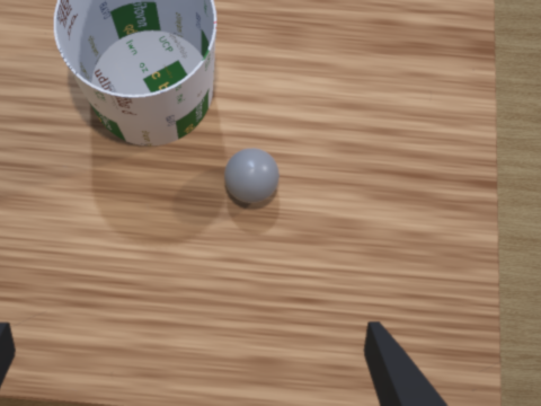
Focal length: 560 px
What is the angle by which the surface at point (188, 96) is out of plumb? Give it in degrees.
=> 1
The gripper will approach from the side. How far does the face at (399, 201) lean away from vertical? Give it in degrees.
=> 90
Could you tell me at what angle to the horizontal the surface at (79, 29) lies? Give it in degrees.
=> 89
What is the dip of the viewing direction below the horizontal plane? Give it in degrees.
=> 77
